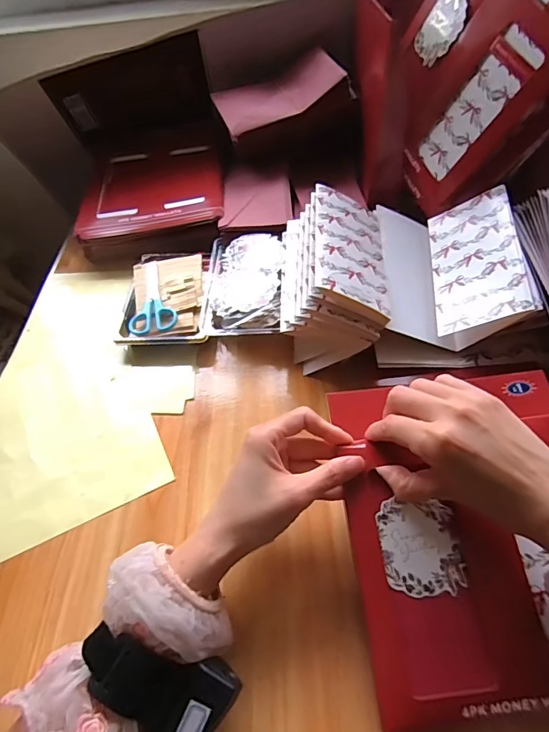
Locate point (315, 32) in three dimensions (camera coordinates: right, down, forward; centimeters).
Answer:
(6.1, -50.1, 66.7)

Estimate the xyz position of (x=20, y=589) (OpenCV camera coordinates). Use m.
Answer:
(-0.213, 0.187, 0.371)

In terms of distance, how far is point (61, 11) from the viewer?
27.62 inches

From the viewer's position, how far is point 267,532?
31.2 cm

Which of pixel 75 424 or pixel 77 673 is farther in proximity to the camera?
pixel 75 424

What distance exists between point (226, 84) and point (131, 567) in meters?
0.694

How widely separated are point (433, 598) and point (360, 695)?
0.083m

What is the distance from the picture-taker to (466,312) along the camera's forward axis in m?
0.437

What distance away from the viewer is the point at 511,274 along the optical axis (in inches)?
16.65

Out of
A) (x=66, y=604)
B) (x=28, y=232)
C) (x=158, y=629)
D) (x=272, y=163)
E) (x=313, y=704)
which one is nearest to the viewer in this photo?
(x=158, y=629)

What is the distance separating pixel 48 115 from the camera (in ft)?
2.215

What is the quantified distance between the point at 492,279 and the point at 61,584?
0.480 meters

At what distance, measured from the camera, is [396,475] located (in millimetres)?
327

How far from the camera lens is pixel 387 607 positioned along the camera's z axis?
0.307 metres

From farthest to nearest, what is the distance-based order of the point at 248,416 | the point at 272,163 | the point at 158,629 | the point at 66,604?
the point at 272,163
the point at 248,416
the point at 66,604
the point at 158,629

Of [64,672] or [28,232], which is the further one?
[28,232]

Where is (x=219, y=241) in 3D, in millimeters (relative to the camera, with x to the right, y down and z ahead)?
(-72, -164, 583)

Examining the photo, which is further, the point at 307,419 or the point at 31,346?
the point at 31,346

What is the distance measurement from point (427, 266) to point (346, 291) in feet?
0.456

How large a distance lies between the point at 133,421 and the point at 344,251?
280 millimetres

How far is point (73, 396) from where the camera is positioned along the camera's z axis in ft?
1.607

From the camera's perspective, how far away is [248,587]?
1.173ft

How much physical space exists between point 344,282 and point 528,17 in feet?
1.010
